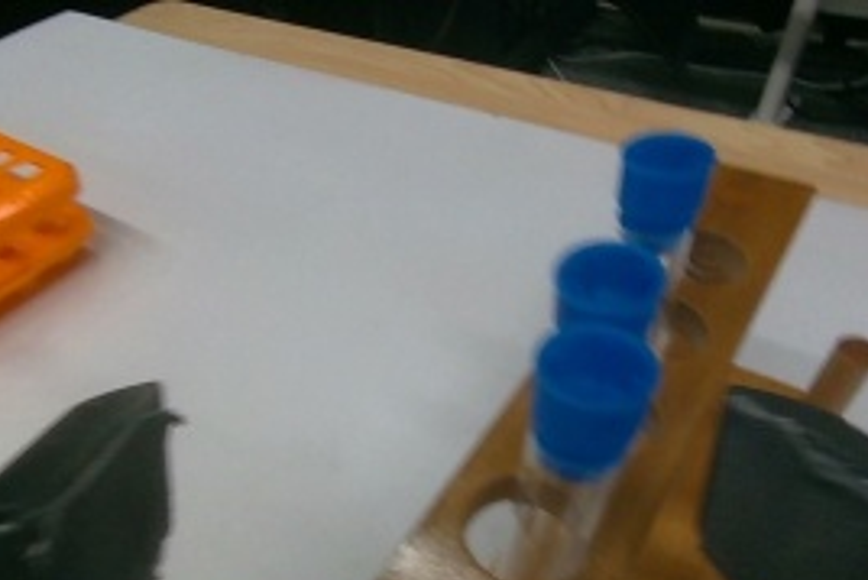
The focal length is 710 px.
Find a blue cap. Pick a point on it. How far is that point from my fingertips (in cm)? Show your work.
Where the fingertips would meet: at (420, 429), depth ≈ 11.2 cm
Blue cap: at (597, 364), depth ≈ 9.6 cm
Ahead = object depth - fingertip depth = 9.6 - 11.2 = -1.6 cm
Right of the fingertips ≈ 2.3 cm
Down from the fingertips ≈ -1.0 cm
Distance = √(ahead² + right² + down²) = √((-1.6)² + 2.3² + (-1.0)²) = 3.0 cm
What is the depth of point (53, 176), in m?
0.298
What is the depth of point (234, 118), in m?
0.422
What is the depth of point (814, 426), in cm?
7.9
